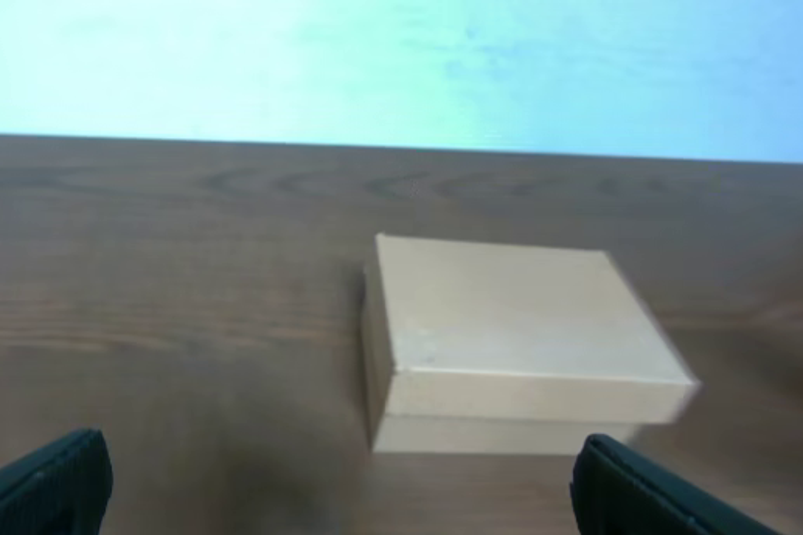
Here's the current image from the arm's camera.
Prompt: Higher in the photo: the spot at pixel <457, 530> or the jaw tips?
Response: the jaw tips

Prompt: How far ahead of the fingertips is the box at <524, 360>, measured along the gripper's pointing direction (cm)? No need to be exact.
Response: 19 centimetres

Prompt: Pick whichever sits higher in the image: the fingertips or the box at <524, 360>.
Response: the box at <524, 360>

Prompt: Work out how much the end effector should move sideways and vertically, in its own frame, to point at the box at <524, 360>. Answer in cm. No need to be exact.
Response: right by 12 centimetres, then down by 11 centimetres

